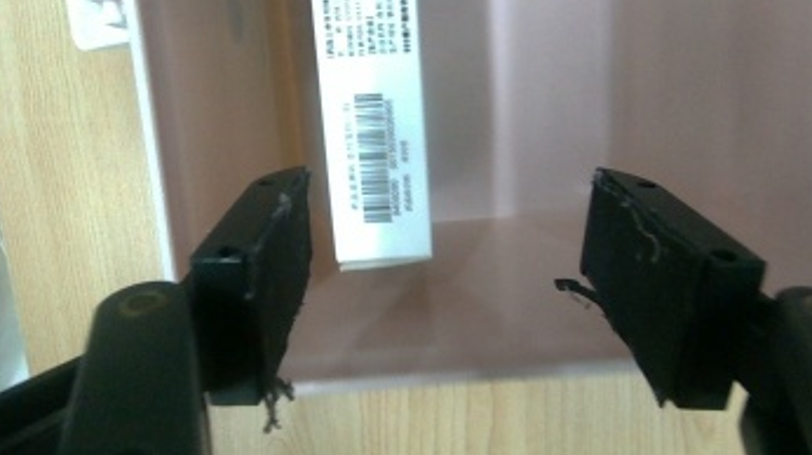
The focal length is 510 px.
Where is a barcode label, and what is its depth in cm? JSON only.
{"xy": [374, 160], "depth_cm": 14.4}
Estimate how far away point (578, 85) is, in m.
0.226
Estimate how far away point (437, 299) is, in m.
0.159
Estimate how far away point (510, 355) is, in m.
0.125
